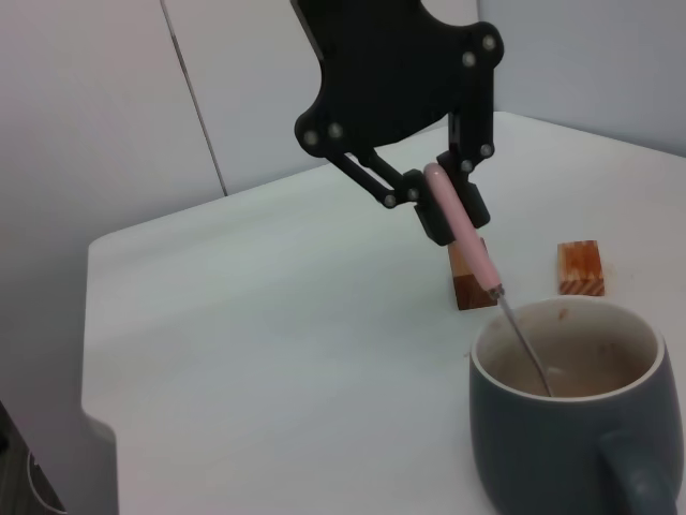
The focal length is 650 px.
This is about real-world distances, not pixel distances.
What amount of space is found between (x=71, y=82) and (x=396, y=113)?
0.605 metres

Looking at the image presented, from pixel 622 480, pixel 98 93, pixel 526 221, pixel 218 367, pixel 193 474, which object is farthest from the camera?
pixel 98 93

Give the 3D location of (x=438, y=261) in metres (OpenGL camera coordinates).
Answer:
(0.078, -0.002, -0.570)

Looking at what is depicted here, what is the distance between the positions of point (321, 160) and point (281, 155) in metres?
0.058

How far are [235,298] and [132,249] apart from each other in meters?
0.232

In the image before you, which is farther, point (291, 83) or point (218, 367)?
point (291, 83)

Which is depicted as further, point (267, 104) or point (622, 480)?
point (267, 104)

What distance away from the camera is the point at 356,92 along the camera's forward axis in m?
0.269

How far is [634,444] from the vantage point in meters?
0.248

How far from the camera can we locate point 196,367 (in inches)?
19.60

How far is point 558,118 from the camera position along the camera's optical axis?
831 millimetres

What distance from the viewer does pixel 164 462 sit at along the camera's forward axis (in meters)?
0.406

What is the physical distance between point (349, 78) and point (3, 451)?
1755 mm

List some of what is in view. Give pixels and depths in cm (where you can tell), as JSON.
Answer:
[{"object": "spoon", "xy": [463, 231]}, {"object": "cup", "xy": [572, 430], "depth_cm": 25.2}]

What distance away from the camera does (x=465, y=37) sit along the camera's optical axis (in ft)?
0.871

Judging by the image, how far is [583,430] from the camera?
251 mm

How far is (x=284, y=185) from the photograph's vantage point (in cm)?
85.8

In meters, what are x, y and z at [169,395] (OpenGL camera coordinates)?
(-0.130, -0.099, -0.472)
